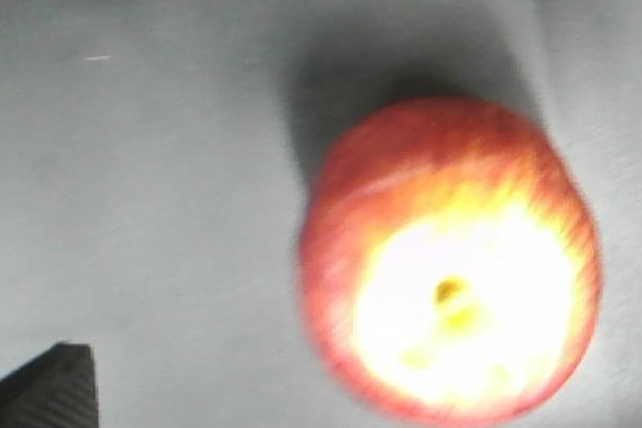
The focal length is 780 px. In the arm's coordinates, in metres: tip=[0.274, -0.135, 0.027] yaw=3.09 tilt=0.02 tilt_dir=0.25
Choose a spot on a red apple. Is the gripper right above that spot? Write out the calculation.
Red apple: at (450, 260)
Where the gripper would land: (401, 267)
Offset right in the image ≈ 0.010 m
Offset up in the image ≈ 0.003 m
Image right, in the arm's axes = (cos(yaw), sin(yaw)) = (cos(3.09), sin(3.09)) = (-0.999, 0.052)
Image up, in the arm's axes = (-sin(yaw), cos(yaw)) = (-0.052, -0.999)
Move = offset right · image right + offset up · image up = 0.010 · (-0.999, 0.052) + 0.003 · (-0.052, -0.999) = (-0.010, -0.002) m
Target = tip + move = (0.274, -0.135) + (-0.010, -0.002) = (0.264, -0.137) m
Length of the move = √((-0.010)² + (-0.002)²) = 0.010 m
Lined up (within 0.02 m)? 0.010 < 0.02, so yes
